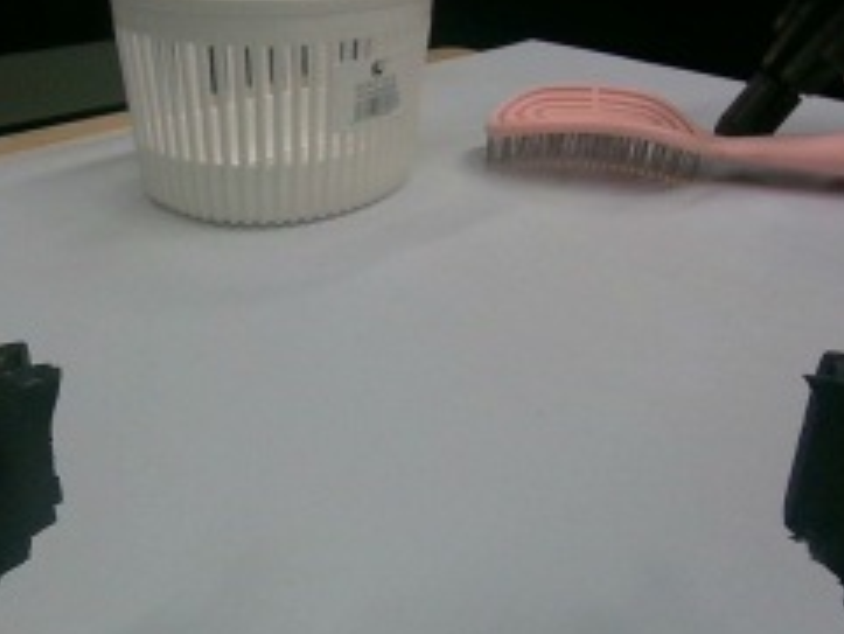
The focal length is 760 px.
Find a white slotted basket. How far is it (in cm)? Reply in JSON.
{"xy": [274, 85], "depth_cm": 32.2}
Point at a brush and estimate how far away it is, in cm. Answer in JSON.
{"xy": [653, 141], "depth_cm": 41.0}
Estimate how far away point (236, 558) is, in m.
0.194
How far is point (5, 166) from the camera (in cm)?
43.0
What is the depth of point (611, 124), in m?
0.409
